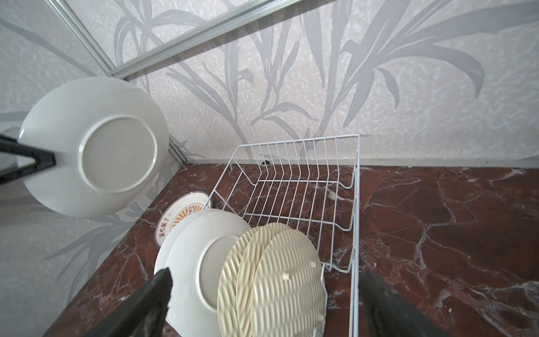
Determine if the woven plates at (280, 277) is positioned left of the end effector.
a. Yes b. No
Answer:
b. No
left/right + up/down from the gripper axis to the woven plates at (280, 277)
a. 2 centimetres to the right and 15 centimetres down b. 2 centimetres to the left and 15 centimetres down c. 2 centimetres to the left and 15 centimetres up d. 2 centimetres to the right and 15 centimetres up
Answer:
a. 2 centimetres to the right and 15 centimetres down
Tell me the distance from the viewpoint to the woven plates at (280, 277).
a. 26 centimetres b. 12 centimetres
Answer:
a. 26 centimetres
